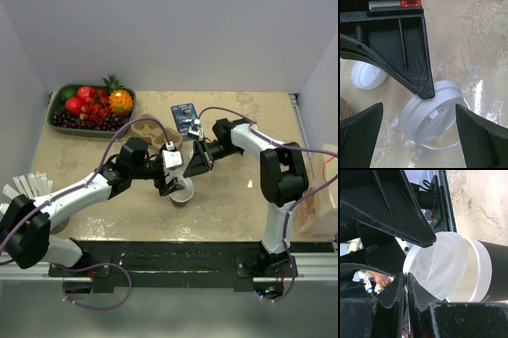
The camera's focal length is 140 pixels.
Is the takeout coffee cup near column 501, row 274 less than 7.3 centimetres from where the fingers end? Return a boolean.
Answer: False
